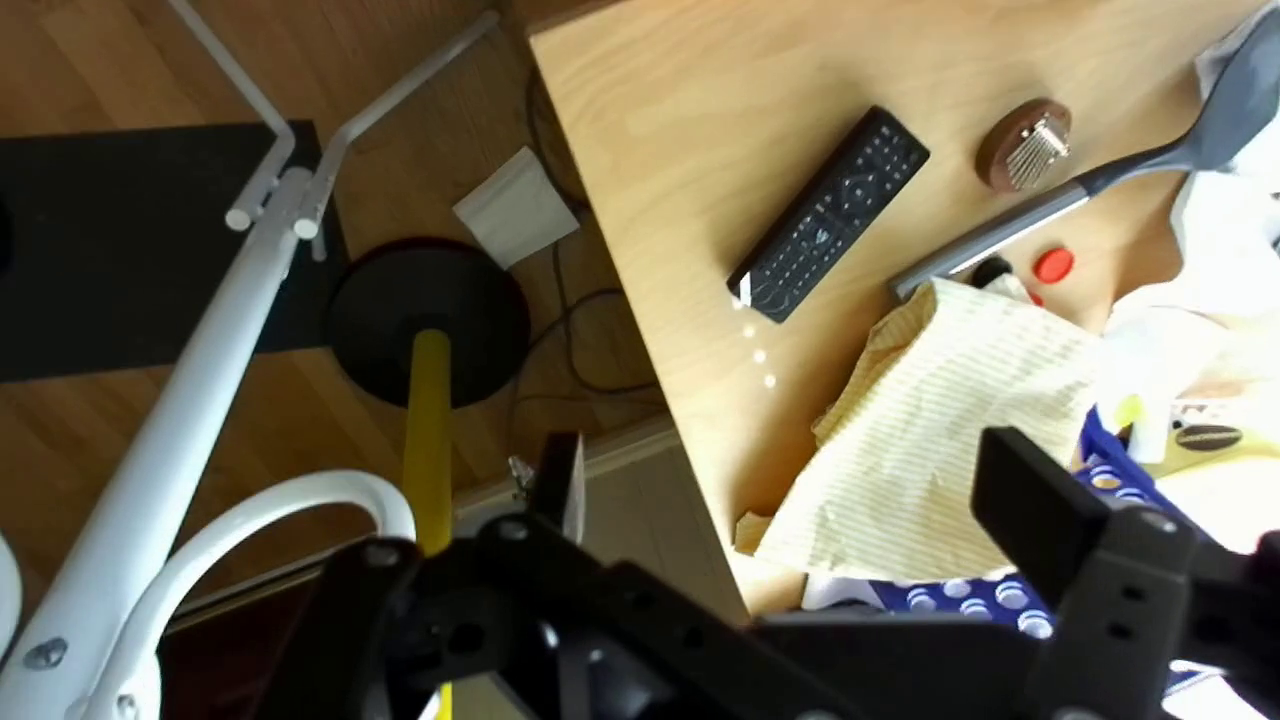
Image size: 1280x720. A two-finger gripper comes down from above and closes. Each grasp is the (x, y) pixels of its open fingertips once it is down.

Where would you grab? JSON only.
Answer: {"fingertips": [[976, 193], [1069, 95]]}

